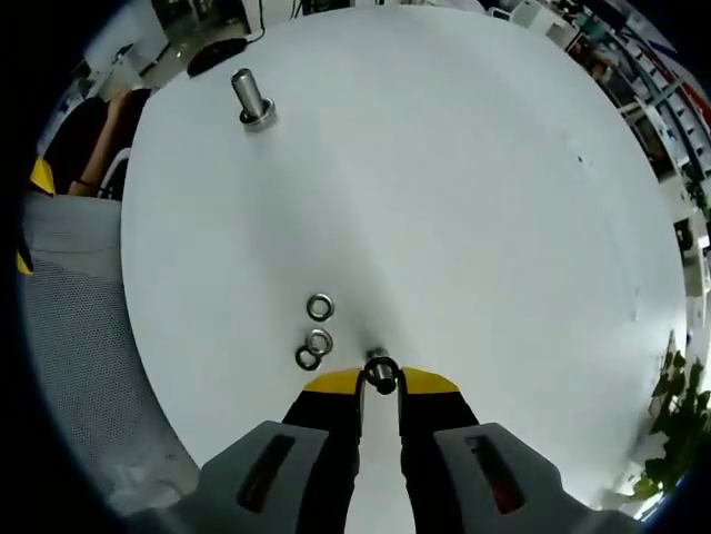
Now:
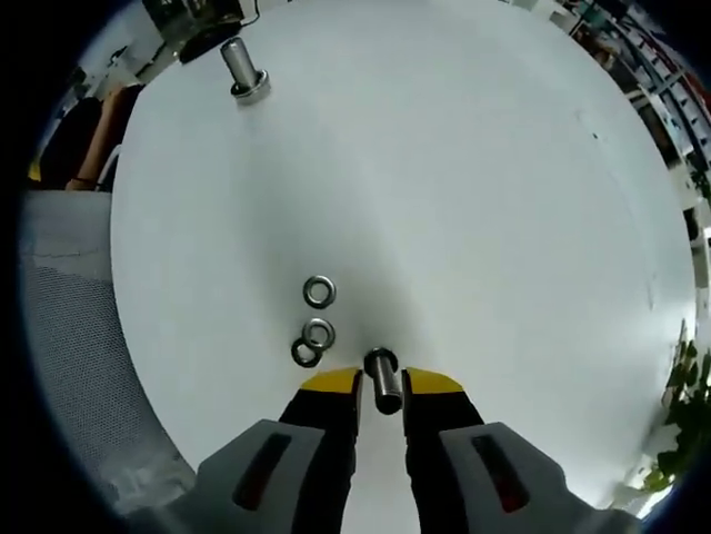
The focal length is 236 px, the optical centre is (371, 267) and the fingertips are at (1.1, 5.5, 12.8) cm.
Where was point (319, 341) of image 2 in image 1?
[320, 348]
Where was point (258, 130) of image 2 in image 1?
[265, 157]
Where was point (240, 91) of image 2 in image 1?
[249, 120]
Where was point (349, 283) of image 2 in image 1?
[345, 296]
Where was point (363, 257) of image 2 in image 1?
[358, 277]
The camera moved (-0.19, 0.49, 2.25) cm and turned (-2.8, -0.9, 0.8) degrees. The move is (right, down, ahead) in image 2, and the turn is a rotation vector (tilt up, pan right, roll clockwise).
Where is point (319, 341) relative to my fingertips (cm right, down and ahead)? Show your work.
In image 1: (320, 348)
Lens distortion: small
With the camera's turn undone = (320, 348) rotated by (2.8, 0.9, -0.8) degrees = (326, 336)
Parallax in x = 326 − 319 = 7 px, too small to triangulate
Depth ≈ 12.8 cm
Right of the camera ≈ -3.0 cm
Down from the camera ≈ 4.2 cm
From the fingertips = (right, down, depth) − fingertips = (-3.0, 4.2, 12.8) − (1.1, 5.5, 12.8) = (-4.1, -1.3, 0.0) cm
Between the fingers? maybe
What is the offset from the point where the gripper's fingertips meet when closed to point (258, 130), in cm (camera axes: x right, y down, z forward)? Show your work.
In image 1: (265, 157)
Lens distortion: too large to triangulate
Depth ≈ 14.5 cm
Right of the camera ≈ -8.9 cm
Down from the camera ≈ -10.7 cm
From the fingertips = (right, down, depth) − fingertips = (-8.9, -10.7, 14.5) − (1.1, 5.5, 12.8) = (-10.0, -16.2, 1.7) cm
Between the fingers? no
